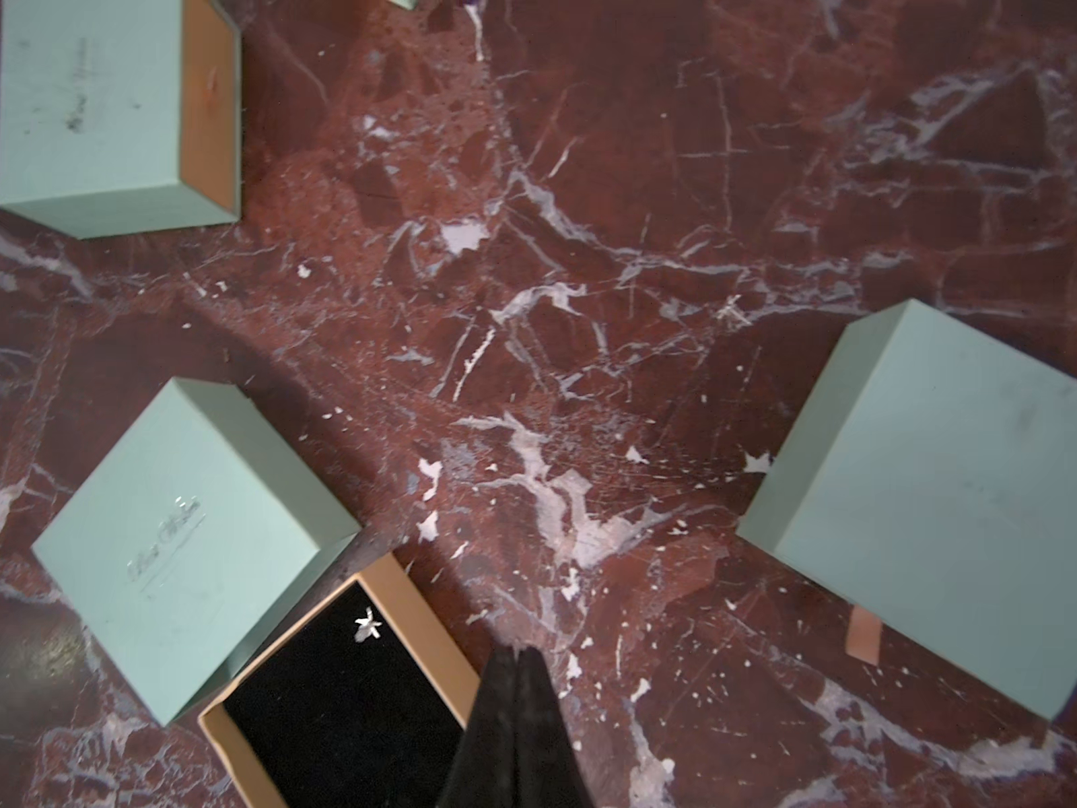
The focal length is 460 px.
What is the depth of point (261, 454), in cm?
18.9
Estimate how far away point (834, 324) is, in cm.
18.7
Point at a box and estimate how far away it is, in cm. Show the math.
Pixel: (967, 489)
Edge pixels: (895, 628), (1039, 362)
Apparent span = √((1039 - 895)² + (628 - 362)²) = 302 px
Physical span ≈ 9.1 cm
Distance = focal length × physical span / apparent span = 460 × 9.1 / 302 = 13.9 cm
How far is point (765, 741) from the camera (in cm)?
18.2
